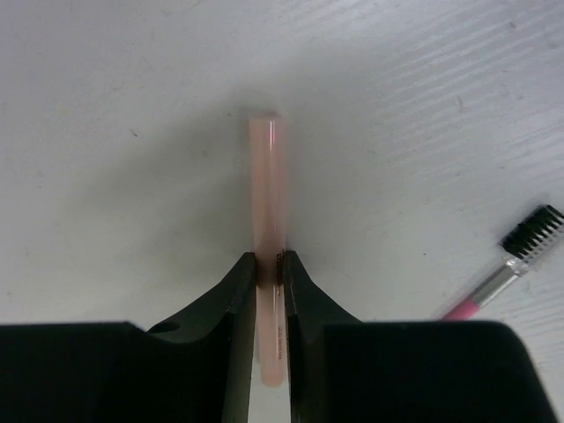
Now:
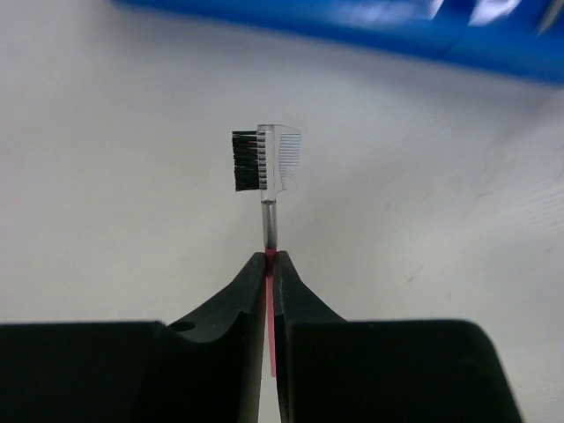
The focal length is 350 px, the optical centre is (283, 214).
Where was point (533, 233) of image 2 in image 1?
out of view
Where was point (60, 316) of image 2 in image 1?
hidden
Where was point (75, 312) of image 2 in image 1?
hidden
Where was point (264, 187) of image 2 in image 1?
moved
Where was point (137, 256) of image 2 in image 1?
hidden
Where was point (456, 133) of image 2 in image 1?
out of view
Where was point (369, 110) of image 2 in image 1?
out of view
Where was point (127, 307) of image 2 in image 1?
hidden
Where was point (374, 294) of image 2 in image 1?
out of view
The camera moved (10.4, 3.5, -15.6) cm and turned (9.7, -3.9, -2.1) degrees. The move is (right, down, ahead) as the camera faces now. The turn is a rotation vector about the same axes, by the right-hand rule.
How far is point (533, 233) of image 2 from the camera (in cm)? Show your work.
Same point in image 1: out of view, so can't triangulate
Depth ≈ 25.0 cm
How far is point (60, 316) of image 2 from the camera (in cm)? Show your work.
Same point in image 1: hidden, so can't triangulate
Depth ≈ 35.4 cm
